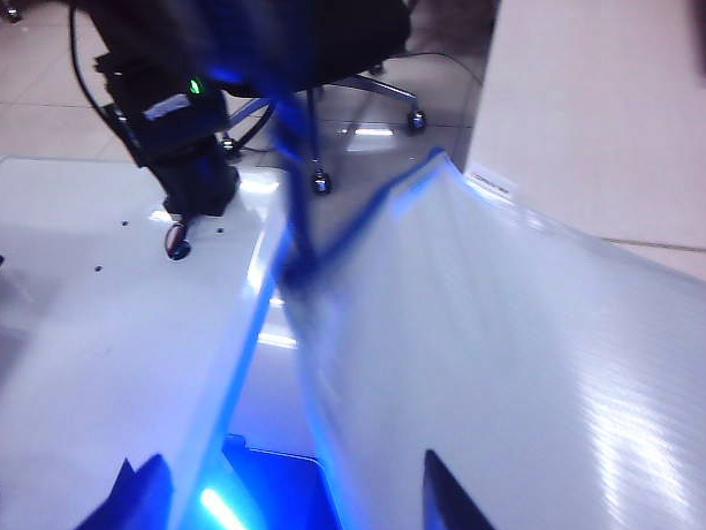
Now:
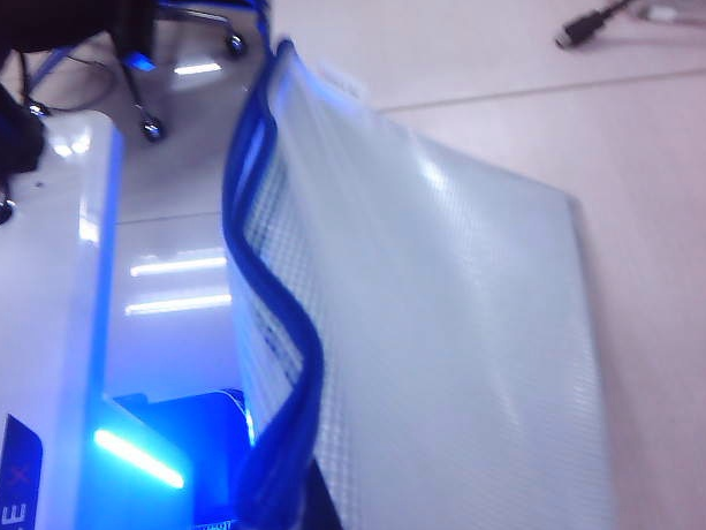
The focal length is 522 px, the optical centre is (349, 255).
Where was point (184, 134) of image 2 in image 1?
[347, 193]
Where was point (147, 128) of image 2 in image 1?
[317, 182]
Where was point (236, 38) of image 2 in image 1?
[418, 115]
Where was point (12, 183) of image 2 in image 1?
[196, 223]
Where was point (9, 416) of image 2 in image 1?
[126, 457]
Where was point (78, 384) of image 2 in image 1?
[198, 444]
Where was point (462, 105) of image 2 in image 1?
[686, 250]
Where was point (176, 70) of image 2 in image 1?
[356, 134]
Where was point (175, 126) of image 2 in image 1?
[341, 184]
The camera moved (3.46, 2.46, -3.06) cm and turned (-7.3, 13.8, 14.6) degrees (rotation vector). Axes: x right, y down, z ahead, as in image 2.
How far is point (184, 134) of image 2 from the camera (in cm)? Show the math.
Same point in image 1: (347, 193)
Lens distortion: small
Corrected for the turn = (347, 193) rotated by (7.3, -13.8, -14.6) degrees = (193, 140)
Parallax in x = 193 − 184 = 9 px, too small to triangulate
Depth by eye ≈ 158.4 cm
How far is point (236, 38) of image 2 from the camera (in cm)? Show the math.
Same point in image 1: (418, 115)
Lens distortion: small
Corrected for the turn = (418, 115) rotated by (7.3, -13.8, -14.6) degrees = (245, 43)
Parallax in x = 245 − 236 = 9 px, too small to triangulate
Depth by eye ≈ 170.5 cm
